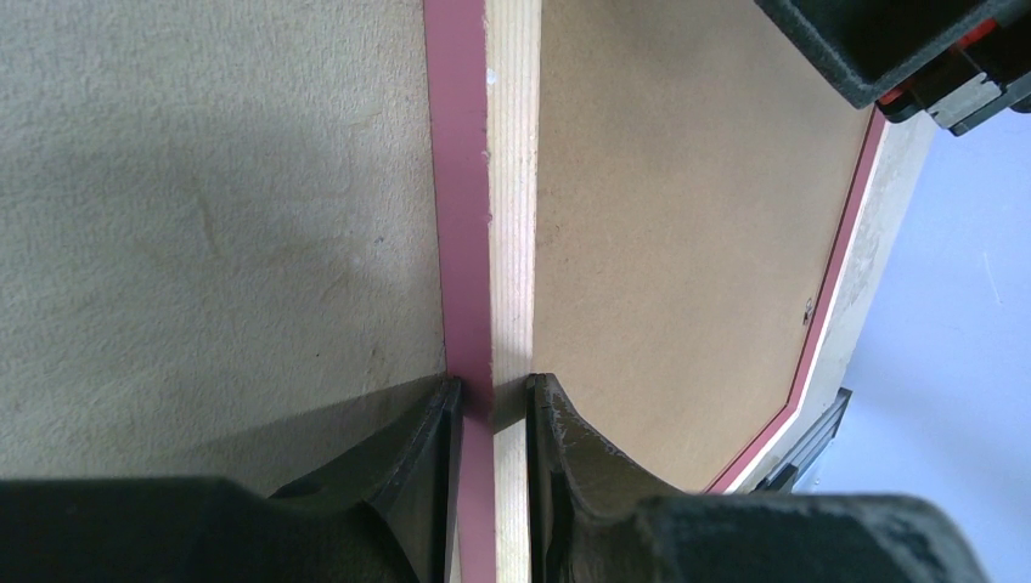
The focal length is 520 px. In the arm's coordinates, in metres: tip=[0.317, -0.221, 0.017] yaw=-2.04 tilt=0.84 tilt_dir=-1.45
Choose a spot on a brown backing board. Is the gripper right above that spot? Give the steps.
Brown backing board: at (703, 134)
Going straight down, the gripper lands at: (496, 384)
Error right in the picture ≈ 0.121 m
Error up in the picture ≈ 0.059 m
Picture right, in the arm's axes = (cos(yaw), sin(yaw)) = (cos(-2.04), sin(-2.04)) = (-0.452, -0.892)
Picture up, in the arm's axes = (-sin(yaw), cos(yaw)) = (0.892, -0.452)
Move = error right * picture right + error up * picture up = 0.121 * (-0.452, -0.892) + 0.059 * (0.892, -0.452) = (-0.002, -0.135) m
Target = tip + move = (0.317, -0.221) + (-0.002, -0.135) = (0.315, -0.356) m
Length of the move = sqrt((-0.002)^2 + (-0.135)^2) = 0.135 m
Lined up (within 0.02 m)? 0.135 >= 0.02, so no
